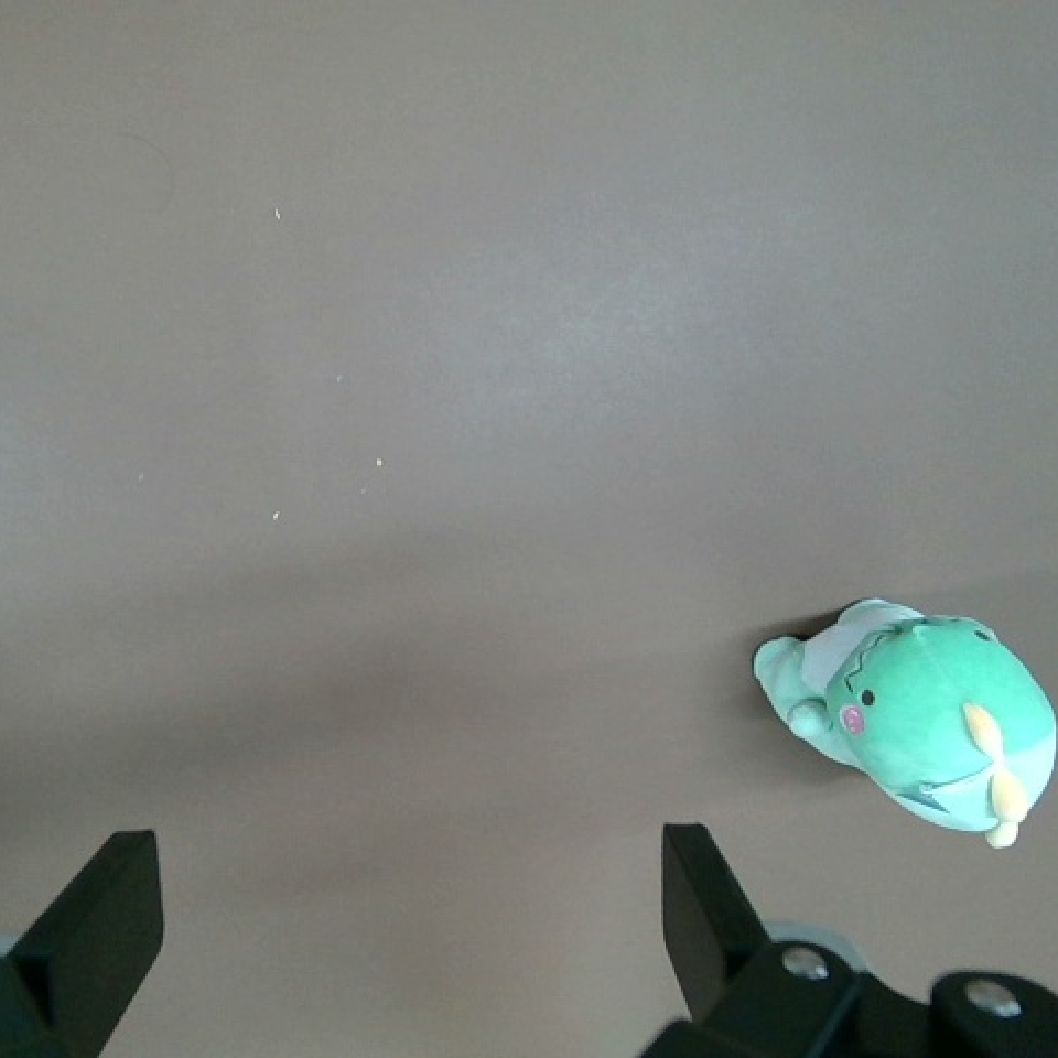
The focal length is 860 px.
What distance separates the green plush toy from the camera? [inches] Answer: approximately 16.8 inches
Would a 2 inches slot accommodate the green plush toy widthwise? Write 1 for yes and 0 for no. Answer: 0
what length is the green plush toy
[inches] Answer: approximately 5.9 inches
